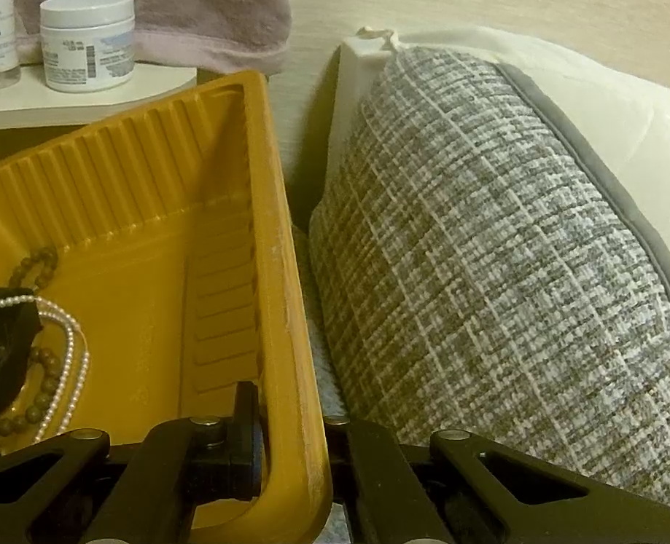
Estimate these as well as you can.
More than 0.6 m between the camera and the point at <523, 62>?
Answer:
no
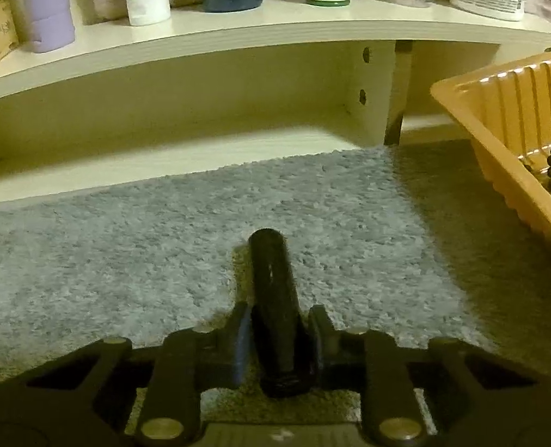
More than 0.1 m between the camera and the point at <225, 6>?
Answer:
yes
